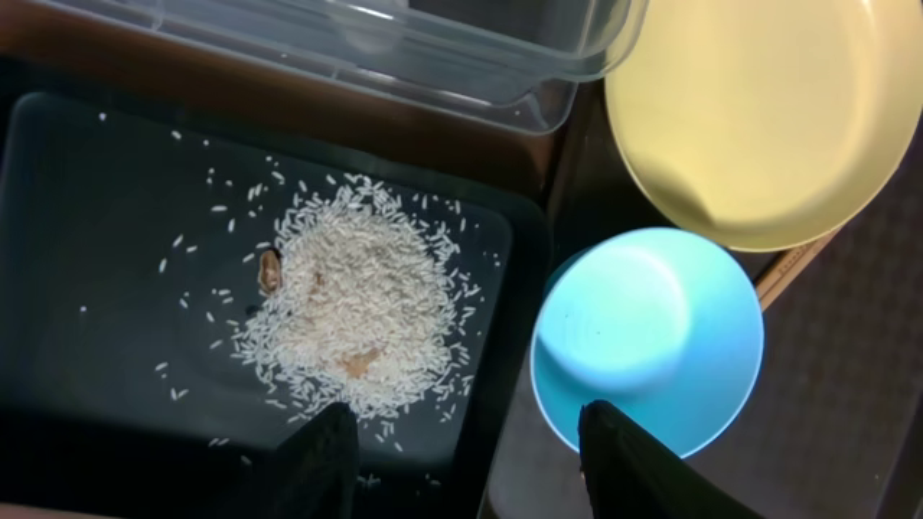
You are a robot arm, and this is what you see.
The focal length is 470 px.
Query: Estimate the sideways and vertical offset of the black tray at <104, 451> from the gripper's line of sight. I need it in centimeters. No need to be exact. Return JSON. Positive means right and down.
Result: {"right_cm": -19, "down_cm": 12}
Query: Tool tip moves 11 centimeters along its heading. Still short of the light blue bowl at <649, 332> afterwards? Return JSON.
Result: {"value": true}
Query: what sideways move puts the gripper in line with the light blue bowl at <649, 332>? I need it in centimeters. No need to be exact. Return JSON. Positive means right.
Result: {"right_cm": 11}
Query: Along the approach direction, how far must the gripper still advance to reach the black tray at <104, 451>? I need it in centimeters. No need to be exact. Return JSON.
Result: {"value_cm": 10}
